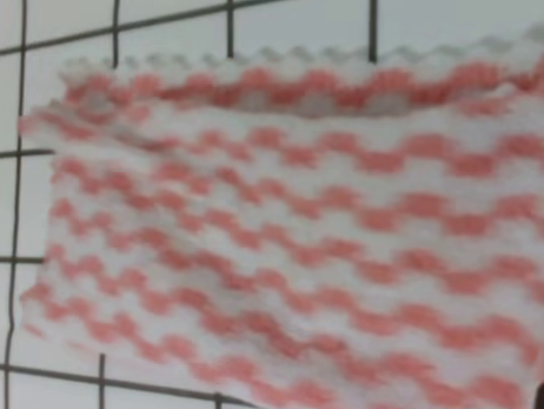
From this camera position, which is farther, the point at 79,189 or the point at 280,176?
the point at 79,189

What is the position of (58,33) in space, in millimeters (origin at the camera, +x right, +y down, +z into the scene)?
(-77, -62, 268)

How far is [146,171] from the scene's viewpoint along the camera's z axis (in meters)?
0.232

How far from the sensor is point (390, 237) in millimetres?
188

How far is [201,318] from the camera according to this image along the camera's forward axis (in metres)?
0.209

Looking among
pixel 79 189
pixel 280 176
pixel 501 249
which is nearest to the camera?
pixel 501 249

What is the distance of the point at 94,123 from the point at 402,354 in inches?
5.06

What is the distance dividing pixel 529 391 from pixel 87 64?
0.594 ft

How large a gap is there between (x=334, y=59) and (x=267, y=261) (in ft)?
0.197

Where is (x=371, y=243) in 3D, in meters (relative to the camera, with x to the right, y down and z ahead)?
(0.027, 0.010, 0.190)

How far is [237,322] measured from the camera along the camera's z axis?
0.205 m

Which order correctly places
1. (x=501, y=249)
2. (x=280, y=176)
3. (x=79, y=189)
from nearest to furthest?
1. (x=501, y=249)
2. (x=280, y=176)
3. (x=79, y=189)

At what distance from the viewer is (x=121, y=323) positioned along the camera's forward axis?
0.734ft

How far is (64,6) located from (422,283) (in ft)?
0.553

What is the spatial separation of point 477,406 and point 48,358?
156 millimetres

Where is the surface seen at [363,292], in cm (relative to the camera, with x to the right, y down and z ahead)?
(2.5, 2.4, 19.1)

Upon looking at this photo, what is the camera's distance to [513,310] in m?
0.171

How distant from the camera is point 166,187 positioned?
228 millimetres

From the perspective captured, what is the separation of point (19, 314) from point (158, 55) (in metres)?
0.110

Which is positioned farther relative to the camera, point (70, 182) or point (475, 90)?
point (70, 182)

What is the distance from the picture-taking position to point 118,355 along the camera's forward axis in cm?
22.4

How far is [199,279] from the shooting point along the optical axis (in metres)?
0.214
